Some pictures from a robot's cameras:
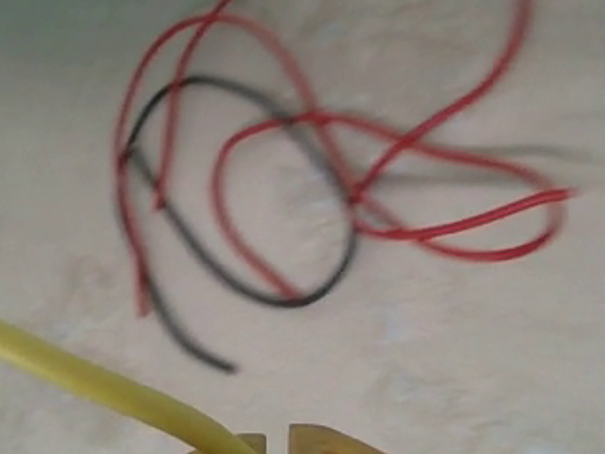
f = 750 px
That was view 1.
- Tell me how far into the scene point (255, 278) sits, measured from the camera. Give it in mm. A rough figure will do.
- 305 mm.
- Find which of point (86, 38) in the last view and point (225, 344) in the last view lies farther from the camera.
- Point (86, 38) in the last view.
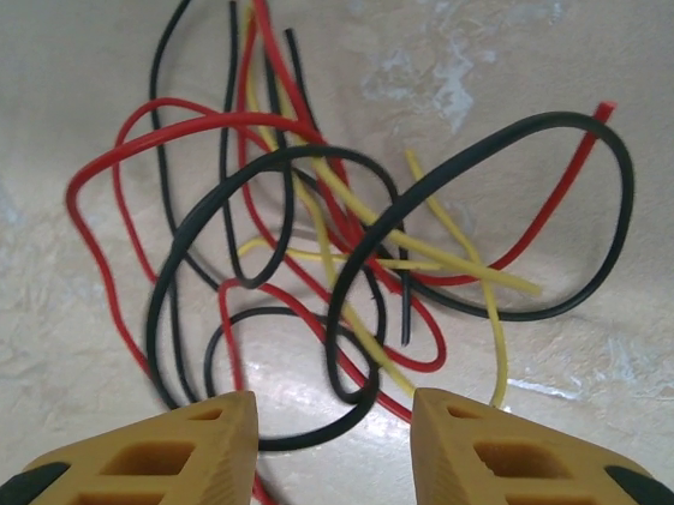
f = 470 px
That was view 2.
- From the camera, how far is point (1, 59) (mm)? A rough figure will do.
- 230 mm.
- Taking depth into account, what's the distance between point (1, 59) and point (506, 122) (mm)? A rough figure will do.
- 242 mm.
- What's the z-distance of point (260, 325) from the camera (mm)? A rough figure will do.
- 198 mm.
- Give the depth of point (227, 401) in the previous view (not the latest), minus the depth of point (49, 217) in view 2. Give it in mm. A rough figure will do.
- 79 mm.
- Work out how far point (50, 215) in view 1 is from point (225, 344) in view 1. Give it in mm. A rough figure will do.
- 123 mm.
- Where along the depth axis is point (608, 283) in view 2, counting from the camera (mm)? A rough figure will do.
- 157 mm.
